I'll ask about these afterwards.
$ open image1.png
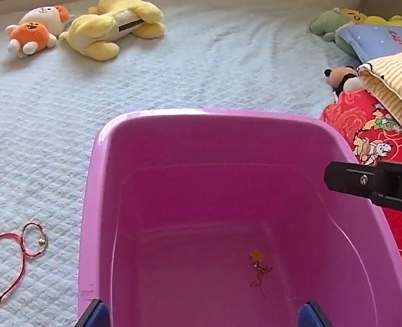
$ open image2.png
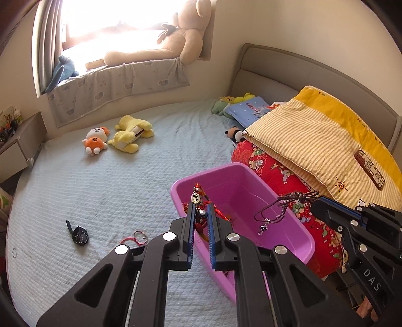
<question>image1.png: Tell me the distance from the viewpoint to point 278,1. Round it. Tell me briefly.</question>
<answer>Point 278,1 appears at a camera distance of 106 centimeters.</answer>
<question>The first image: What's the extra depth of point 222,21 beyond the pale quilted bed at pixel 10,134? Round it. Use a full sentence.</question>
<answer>Point 222,21 is more remote from the camera than the pale quilted bed at pixel 10,134 by 37 centimeters.</answer>
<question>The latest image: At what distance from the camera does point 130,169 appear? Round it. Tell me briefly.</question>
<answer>The picture puts point 130,169 at a depth of 65 centimeters.</answer>
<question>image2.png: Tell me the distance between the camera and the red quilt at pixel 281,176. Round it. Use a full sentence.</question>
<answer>Seen from the camera, the red quilt at pixel 281,176 lies at a depth of 44 centimeters.</answer>
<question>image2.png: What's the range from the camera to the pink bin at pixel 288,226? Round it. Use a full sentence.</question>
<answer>The camera sees the pink bin at pixel 288,226 at a depth of 35 centimeters.</answer>
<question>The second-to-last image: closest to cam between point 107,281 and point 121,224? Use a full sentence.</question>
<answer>Comparing point 107,281 with point 121,224, the nearer to the camera is point 107,281.</answer>
